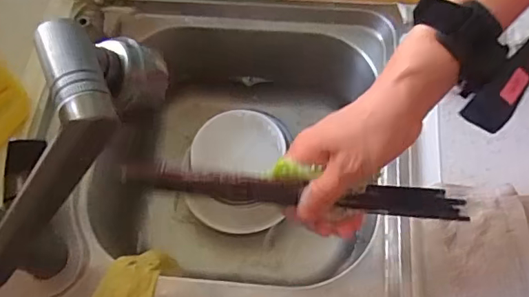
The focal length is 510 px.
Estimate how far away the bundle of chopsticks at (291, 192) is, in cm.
38.0
